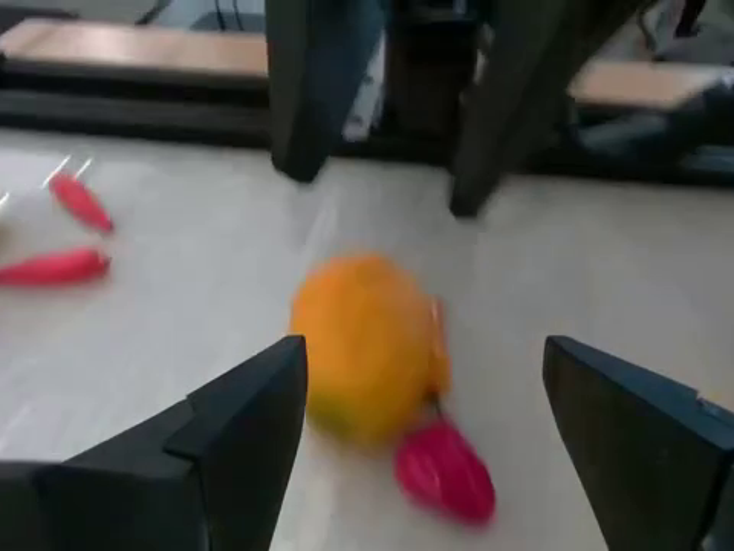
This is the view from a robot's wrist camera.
Prompt: what depth is the red berry located at (444,469) at
[cm]
Response: 16.3 cm

Prompt: Which sits further from the lens, point (407,190) or point (5,300)?
Response: point (407,190)

Prompt: i need the depth for point (360,192)
[cm]
Response: 28.5 cm

Prompt: Identify the one closer to the camera: point (314,472) or point (707,432).
Response: point (707,432)

Prompt: At what distance from the camera does point (620,293) appear (cm)?
Response: 23.2 cm

